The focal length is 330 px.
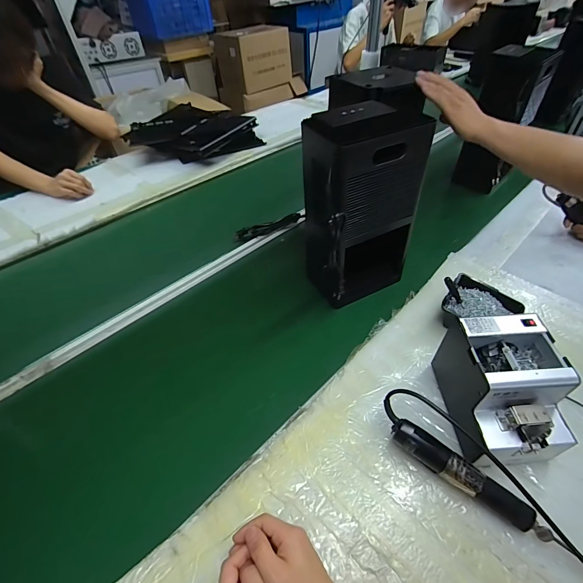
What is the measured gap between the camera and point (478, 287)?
2.157ft

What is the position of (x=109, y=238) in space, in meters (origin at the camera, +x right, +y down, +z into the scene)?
(-0.577, -0.164, 1.104)

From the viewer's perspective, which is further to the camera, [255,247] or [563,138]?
[255,247]

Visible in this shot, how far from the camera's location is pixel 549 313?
2.214 feet

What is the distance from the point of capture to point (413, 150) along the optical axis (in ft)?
1.822

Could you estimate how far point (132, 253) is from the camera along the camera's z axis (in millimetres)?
1150

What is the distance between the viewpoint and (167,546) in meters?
0.420

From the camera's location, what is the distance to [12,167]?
45.41 inches

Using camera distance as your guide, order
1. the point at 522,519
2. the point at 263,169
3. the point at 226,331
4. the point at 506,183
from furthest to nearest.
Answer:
the point at 263,169 → the point at 506,183 → the point at 226,331 → the point at 522,519

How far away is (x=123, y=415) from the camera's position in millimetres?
698

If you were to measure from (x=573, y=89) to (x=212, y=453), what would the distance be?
2.209 metres

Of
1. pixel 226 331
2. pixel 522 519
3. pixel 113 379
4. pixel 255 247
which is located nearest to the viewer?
pixel 522 519

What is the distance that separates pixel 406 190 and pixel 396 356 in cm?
31.3

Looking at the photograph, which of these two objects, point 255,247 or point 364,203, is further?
point 255,247

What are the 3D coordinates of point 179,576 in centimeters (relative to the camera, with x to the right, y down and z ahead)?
(-13.7, 35.4, 39.5)

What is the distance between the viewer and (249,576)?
13.38 inches

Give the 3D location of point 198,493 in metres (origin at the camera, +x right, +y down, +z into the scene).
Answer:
(-0.199, 0.436, 0.696)

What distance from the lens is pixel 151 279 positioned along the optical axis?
3.895ft

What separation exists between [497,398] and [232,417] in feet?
1.858

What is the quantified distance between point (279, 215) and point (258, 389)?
25.50 inches

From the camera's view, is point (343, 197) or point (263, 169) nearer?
point (343, 197)

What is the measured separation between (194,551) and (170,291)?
1.740 feet

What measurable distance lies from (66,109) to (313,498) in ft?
5.083
